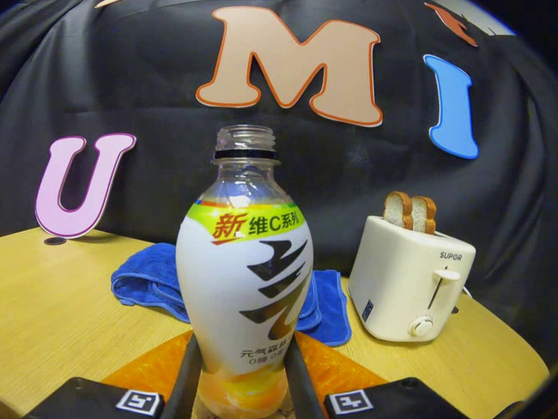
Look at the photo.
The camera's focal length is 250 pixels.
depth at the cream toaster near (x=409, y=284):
24.1 cm
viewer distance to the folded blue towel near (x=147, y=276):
26.6 cm
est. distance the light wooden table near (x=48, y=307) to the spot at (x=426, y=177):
69.0 cm
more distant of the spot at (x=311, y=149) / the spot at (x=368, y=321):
the spot at (x=311, y=149)
